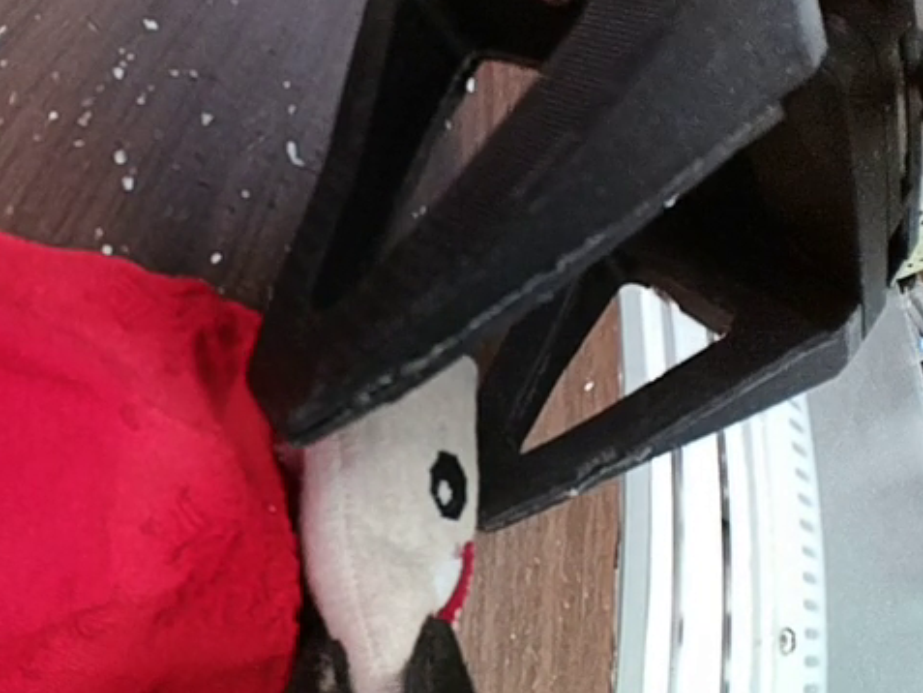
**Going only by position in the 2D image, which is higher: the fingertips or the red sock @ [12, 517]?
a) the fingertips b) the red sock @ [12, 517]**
b)

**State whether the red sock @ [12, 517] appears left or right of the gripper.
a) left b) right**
a)

